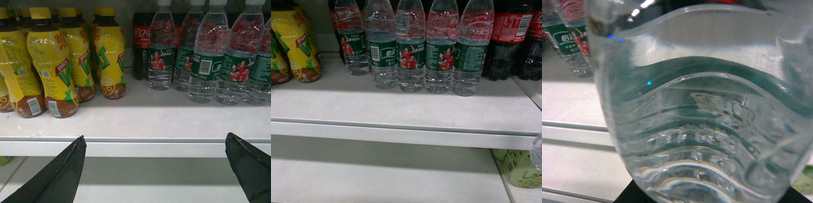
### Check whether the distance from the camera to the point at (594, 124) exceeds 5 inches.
yes

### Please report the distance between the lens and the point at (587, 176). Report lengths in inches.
approx. 18.6 inches

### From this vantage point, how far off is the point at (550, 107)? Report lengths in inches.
approx. 12.5 inches

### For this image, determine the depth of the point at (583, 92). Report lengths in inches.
approx. 13.3 inches

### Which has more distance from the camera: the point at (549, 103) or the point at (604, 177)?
the point at (604, 177)

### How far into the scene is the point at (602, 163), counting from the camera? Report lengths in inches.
approx. 19.4 inches

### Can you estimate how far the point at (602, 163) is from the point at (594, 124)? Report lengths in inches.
approx. 10.8 inches

